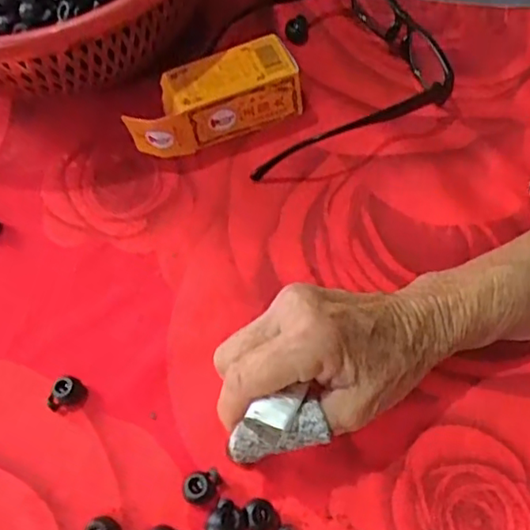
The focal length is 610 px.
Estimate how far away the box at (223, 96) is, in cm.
40.9
